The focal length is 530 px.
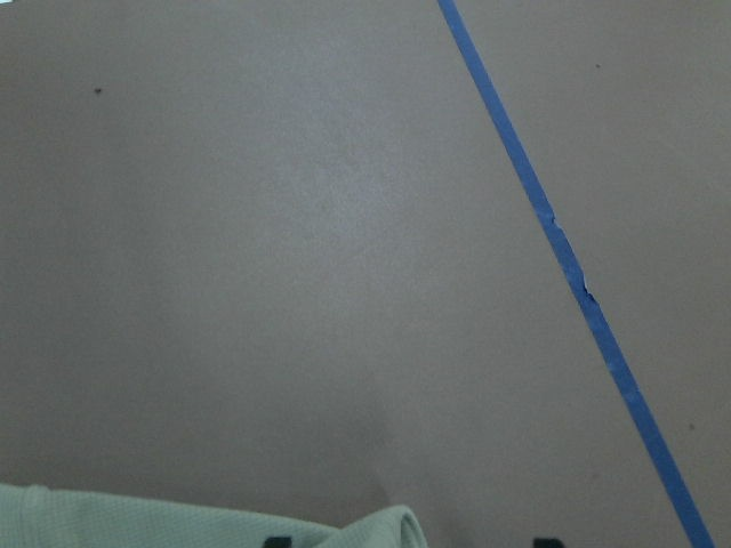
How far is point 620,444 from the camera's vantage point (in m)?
0.246

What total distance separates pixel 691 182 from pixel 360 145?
0.625 feet

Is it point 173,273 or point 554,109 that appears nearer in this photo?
point 173,273

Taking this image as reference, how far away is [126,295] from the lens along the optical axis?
0.255 metres

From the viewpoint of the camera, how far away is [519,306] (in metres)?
0.267

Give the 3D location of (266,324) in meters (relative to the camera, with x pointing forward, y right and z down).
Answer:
(0.255, -0.048, 0.025)

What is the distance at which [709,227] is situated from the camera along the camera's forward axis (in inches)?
11.49

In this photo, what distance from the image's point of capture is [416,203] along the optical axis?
0.933 feet

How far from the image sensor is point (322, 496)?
22.9 cm

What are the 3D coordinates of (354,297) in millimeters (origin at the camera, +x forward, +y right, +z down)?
(263, -6, 13)

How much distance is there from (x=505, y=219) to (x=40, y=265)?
237 millimetres

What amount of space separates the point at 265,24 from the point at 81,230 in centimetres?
16.3

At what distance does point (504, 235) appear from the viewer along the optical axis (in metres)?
0.281

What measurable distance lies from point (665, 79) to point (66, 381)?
0.374m

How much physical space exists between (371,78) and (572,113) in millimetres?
121

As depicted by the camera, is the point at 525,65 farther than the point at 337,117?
Yes

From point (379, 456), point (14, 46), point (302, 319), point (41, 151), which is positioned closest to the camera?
point (379, 456)

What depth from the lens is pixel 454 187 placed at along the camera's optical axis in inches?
11.40

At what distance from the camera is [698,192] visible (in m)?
0.300

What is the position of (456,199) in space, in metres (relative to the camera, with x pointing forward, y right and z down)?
(0.287, 0.049, -0.040)

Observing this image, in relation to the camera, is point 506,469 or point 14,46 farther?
point 14,46

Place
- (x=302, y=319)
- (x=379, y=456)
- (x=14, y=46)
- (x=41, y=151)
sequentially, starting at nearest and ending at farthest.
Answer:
(x=379, y=456)
(x=302, y=319)
(x=41, y=151)
(x=14, y=46)

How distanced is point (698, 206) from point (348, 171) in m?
0.197
